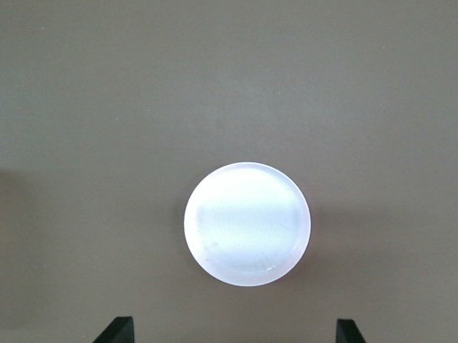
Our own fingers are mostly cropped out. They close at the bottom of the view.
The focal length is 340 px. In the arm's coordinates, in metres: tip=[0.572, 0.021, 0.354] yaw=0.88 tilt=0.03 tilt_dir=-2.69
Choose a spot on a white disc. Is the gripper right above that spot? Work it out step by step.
White disc: at (248, 222)
Going straight down, the gripper lands at: (257, 217)
Error right in the picture ~ -0.014 m
Error up in the picture ~ -0.008 m
Picture right, in the arm's axes = (cos(yaw), sin(yaw)) = (cos(0.88), sin(0.88)) = (0.637, 0.771)
Picture up, in the arm's axes = (-sin(yaw), cos(yaw)) = (-0.771, 0.637)
Move = error right * picture right + error up * picture up = -0.014 * (0.637, 0.771) + (-0.008) * (-0.771, 0.637) = (-0.003, -0.016) m
Goal = tip + move = (0.572, 0.021) + (-0.003, -0.016) = (0.569, 0.005) m
Distance to move = sqrt((-0.003)**2 + (-0.016)**2) = 0.016 m
Lined up (within 0.02 m)? 0.016 < 0.02, so yes
